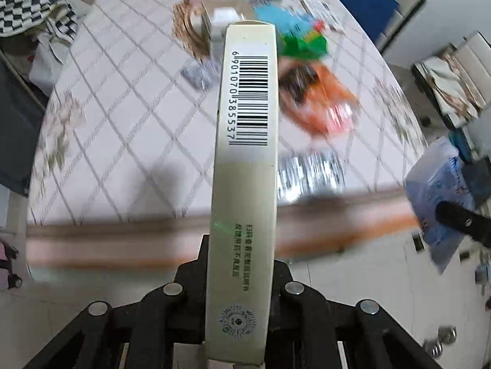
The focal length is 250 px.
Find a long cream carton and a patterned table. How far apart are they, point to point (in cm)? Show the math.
Long cream carton: at (245, 161), depth ≈ 7.2 cm
Patterned table: at (133, 113), depth ≈ 34.5 cm
Offset across the image ≈ 17.9 cm
Depth offset = 34.5 - 7.2 = 27.3 cm
Distance = √(offset across the image² + depth offset²) = √(17.9² + 27.3²) = 32.6 cm
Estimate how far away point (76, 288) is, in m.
0.850
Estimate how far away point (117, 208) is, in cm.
29.4
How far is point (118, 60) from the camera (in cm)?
38.5
